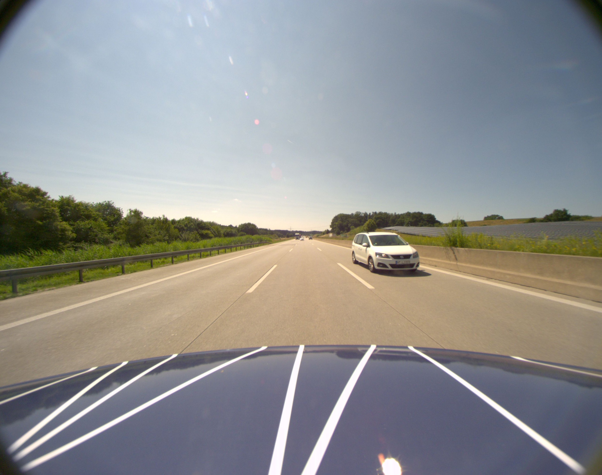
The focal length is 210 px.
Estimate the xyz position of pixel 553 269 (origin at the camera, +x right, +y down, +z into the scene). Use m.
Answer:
(6.27, 0.75, 5.28)

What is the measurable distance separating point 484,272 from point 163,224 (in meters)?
52.2

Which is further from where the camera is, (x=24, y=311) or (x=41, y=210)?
(x=41, y=210)

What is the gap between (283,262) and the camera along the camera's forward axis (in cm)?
1423

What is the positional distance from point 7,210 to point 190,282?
31.0m

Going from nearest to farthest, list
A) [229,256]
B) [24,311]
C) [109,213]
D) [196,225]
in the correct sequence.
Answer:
1. [24,311]
2. [229,256]
3. [109,213]
4. [196,225]

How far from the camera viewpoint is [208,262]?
50.3 ft

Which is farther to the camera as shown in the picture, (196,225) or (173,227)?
(196,225)

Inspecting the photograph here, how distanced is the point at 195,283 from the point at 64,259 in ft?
31.6

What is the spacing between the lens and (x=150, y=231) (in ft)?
133

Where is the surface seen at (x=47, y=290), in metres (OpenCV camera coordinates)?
(-9.66, 1.90, 8.00)

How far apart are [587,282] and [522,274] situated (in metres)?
1.38

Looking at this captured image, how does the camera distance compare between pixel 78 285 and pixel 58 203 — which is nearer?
pixel 78 285

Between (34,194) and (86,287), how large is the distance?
96.7 feet

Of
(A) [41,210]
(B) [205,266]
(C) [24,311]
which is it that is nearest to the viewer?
(C) [24,311]

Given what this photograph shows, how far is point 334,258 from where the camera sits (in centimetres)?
1620

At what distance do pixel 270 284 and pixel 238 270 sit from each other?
4278 mm

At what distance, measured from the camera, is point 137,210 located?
36808 millimetres

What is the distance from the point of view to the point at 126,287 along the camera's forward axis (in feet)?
25.8

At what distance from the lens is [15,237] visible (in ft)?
74.2

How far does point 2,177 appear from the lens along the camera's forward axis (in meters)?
25.4

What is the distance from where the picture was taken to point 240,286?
295 inches

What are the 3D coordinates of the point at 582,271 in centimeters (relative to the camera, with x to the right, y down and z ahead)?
(628, 72, 474)
